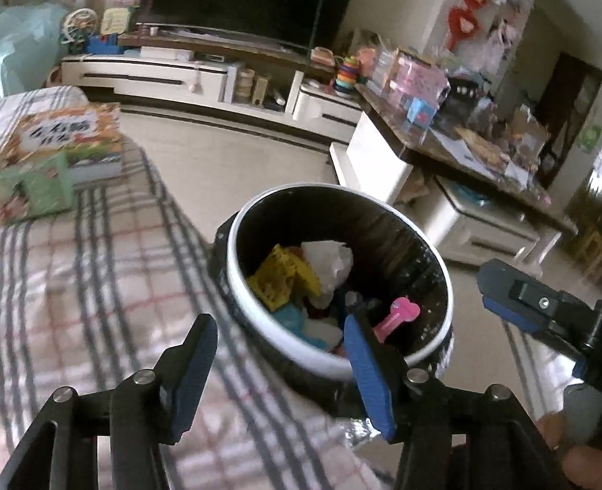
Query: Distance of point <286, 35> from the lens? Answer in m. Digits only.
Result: 1.406
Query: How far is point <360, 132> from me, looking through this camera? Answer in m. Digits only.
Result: 1.368
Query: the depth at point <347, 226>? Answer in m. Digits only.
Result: 0.337
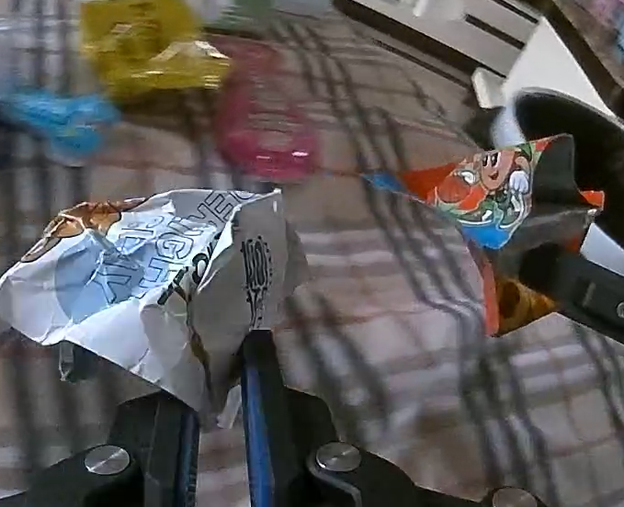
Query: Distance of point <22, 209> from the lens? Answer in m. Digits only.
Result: 0.191
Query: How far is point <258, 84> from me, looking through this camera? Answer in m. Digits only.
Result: 0.280
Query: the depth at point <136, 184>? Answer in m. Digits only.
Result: 0.221
